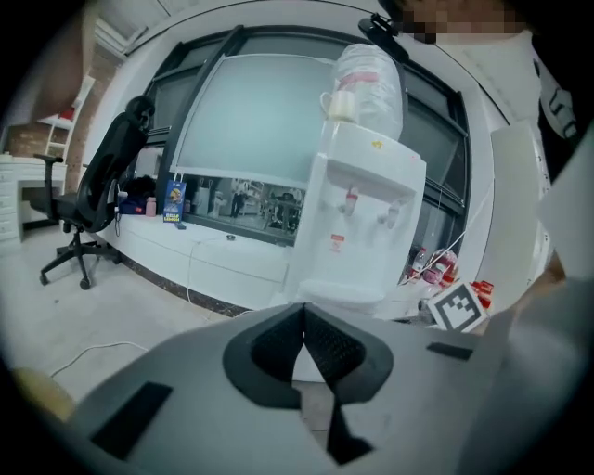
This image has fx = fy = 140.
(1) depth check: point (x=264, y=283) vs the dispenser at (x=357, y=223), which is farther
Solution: Point (x=264, y=283)
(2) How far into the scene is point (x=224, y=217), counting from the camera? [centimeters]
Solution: 101.9 cm
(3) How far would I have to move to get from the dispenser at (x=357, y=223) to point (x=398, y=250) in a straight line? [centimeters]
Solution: 13.7 cm
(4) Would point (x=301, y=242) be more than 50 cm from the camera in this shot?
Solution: No
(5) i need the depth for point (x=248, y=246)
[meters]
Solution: 0.746 m
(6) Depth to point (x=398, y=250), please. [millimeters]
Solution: 327 mm
